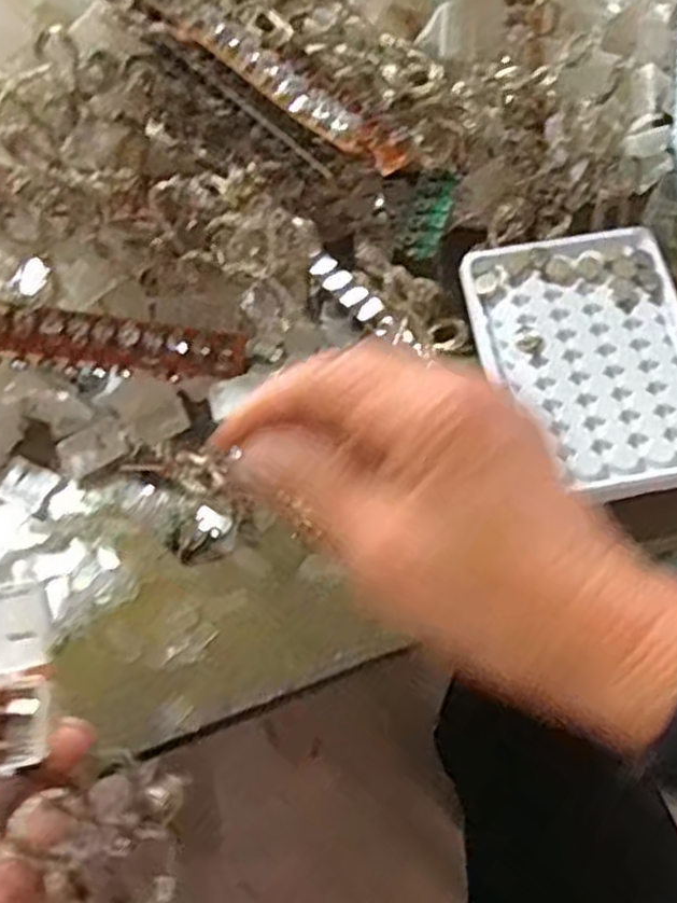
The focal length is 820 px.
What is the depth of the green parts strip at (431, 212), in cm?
40.9
